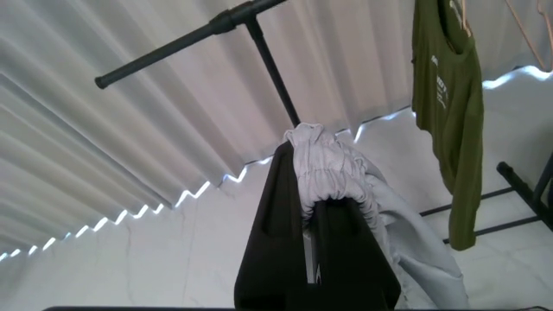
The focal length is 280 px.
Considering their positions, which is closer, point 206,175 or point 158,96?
point 158,96

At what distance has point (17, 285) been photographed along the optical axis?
2094mm

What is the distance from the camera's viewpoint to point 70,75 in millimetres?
1293

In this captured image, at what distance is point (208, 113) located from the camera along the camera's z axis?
157.7cm

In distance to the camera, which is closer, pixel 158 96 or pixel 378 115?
pixel 158 96

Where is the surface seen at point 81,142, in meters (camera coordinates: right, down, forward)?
(-1.059, -0.078, 1.528)

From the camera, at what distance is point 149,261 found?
173.5 cm

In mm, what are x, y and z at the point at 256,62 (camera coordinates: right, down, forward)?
(-89, -454, 1358)

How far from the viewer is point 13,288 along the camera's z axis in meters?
2.10

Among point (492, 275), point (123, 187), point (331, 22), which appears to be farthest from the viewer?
point (123, 187)

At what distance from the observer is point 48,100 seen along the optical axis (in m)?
1.36

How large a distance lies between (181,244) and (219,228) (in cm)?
26.8

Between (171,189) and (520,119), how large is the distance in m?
2.02

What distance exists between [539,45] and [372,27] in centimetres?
87.5

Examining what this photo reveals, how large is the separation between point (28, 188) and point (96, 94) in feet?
3.17

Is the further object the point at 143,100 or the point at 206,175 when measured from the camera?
the point at 206,175

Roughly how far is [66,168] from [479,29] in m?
2.37

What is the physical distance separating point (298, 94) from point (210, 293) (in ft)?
3.74

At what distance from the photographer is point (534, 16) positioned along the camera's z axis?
1300mm

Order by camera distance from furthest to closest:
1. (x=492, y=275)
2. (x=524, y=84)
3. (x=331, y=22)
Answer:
1. (x=524, y=84)
2. (x=331, y=22)
3. (x=492, y=275)

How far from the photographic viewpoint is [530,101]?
1395mm

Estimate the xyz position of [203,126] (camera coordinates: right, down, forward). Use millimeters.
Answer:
(-406, -170, 1601)

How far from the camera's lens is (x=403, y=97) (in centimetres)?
161.2
